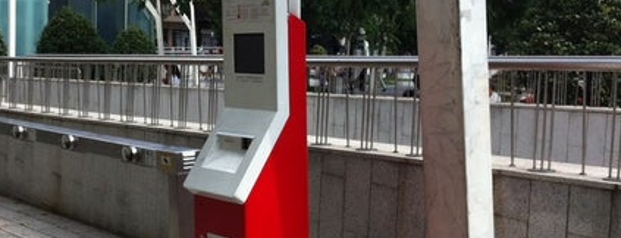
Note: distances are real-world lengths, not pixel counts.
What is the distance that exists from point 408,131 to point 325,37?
1475cm

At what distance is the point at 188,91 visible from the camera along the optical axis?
25.1 ft

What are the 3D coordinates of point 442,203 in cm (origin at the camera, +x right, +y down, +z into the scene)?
(44, 28, 299)

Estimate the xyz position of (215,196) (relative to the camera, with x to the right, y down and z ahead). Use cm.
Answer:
(-42, 34, 386)

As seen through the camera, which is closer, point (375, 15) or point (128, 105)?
point (128, 105)

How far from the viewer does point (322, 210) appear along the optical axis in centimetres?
585

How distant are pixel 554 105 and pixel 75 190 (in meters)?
5.06

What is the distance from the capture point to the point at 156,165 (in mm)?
4528

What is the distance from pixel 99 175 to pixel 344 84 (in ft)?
9.97

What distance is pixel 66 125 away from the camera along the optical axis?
9085 mm

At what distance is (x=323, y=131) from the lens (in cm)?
614

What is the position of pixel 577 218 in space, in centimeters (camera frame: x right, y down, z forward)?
(133, 49, 452)

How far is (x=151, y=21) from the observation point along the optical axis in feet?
111

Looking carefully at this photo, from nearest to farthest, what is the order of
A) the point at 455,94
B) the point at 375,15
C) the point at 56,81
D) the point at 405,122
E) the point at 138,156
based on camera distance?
the point at 455,94 → the point at 138,156 → the point at 405,122 → the point at 56,81 → the point at 375,15

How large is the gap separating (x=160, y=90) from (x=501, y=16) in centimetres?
740

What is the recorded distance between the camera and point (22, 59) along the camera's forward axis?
394 inches

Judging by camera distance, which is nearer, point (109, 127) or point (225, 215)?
point (225, 215)

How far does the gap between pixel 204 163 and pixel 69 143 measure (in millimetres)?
2037

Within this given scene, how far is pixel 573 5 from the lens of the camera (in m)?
10.5

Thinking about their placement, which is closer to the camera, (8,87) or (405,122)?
(405,122)

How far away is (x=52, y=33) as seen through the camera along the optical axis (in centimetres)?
2633

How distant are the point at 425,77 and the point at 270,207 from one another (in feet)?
4.06

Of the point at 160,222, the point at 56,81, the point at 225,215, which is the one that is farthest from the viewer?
the point at 56,81
